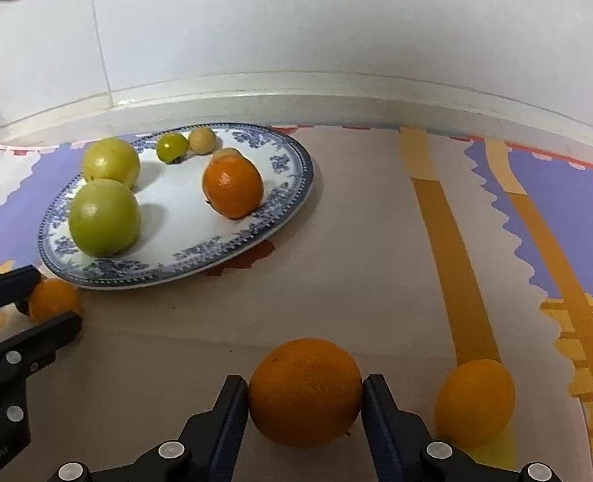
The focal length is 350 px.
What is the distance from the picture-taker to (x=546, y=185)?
27.0cm

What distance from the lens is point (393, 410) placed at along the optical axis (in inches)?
3.33

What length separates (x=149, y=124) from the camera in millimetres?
342

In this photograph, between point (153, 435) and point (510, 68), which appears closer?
point (153, 435)

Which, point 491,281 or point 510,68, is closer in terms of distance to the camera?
point 491,281

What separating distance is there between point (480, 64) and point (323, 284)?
0.273m

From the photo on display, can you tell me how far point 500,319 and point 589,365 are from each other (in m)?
0.065

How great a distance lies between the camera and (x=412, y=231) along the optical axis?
0.219 metres

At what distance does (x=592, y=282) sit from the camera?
0.182 m

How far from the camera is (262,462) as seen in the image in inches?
4.53

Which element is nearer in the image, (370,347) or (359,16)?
(370,347)

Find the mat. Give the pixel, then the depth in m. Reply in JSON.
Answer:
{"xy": [356, 268], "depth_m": 0.194}

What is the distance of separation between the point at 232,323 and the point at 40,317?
0.348 ft

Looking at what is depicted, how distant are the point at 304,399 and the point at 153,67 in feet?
1.158

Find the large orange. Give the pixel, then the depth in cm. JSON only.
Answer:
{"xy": [304, 392], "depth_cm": 9.7}

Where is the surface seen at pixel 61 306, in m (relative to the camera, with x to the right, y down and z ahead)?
(-0.122, 0.029, 0.150)

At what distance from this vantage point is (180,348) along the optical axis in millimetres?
156

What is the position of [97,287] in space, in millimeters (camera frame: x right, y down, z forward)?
(-110, 23, 171)

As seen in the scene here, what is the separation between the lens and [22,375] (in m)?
0.100
